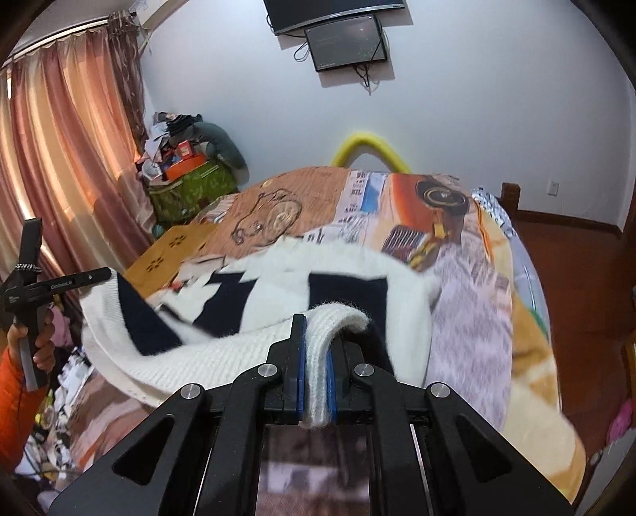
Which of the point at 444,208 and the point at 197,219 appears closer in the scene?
the point at 444,208

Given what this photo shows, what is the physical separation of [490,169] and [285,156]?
1.312 metres

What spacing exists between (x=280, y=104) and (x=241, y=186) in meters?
0.755

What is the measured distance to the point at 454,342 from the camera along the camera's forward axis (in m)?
0.222

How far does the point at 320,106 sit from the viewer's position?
122.2cm

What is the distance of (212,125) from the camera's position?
138.0cm

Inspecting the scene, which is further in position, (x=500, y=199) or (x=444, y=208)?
(x=500, y=199)

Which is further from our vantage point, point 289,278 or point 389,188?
point 389,188

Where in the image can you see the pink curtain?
(60, 159)

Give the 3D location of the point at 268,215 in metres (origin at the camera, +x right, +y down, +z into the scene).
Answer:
(-0.123, -0.142, 0.701)

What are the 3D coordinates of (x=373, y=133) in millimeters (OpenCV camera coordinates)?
(363, -751, 1230)

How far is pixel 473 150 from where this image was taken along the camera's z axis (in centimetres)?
104.7

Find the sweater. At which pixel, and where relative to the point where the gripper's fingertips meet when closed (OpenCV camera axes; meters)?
(278, 294), offset (-0.043, 0.004, 0.198)

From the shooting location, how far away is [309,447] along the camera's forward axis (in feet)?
0.574

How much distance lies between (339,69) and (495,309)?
4.567ft

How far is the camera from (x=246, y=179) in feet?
5.775

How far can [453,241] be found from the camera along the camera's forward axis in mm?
423

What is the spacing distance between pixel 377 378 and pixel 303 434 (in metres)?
0.169

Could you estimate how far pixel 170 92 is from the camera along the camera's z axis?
139.8cm

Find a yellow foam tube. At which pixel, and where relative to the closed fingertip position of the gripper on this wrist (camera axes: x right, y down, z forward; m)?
(363,139), offset (0.307, -0.753, 1.123)
